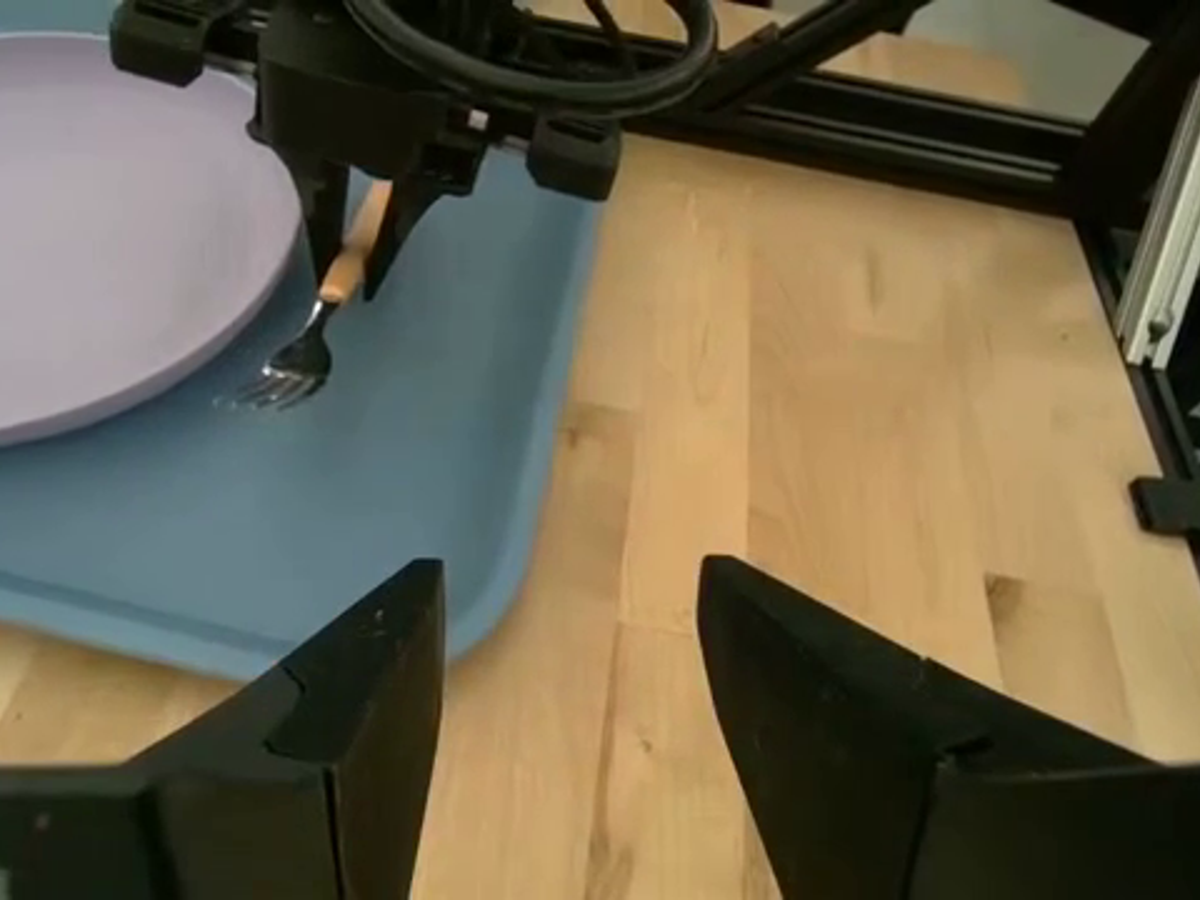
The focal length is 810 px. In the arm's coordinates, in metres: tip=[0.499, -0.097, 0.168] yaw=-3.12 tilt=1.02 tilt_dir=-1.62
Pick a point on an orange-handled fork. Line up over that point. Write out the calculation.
Orange-handled fork: at (321, 311)
Where the gripper would land: (468, 864)
Error right in the picture ≈ -0.069 m
Error up in the picture ≈ 0.196 m
Picture right, in the arm's axes = (cos(yaw), sin(yaw)) = (cos(-3.12), sin(-3.12)) = (-1.000, -0.022)
Picture up, in the arm's axes = (-sin(yaw), cos(yaw)) = (0.022, -1.000)
Move = error right · picture right + error up · picture up = -0.069 · (-1.000, -0.022) + 0.196 · (0.022, -1.000) = (0.073, -0.194) m
New position = tip + move = (0.499, -0.097) + (0.073, -0.194) = (0.572, -0.291) m
Length of the move = √(0.073² + (-0.194)²) = 0.207 m
Lined up to begin with (within 0.02 m)? 0.207 ≥ 0.02, so no
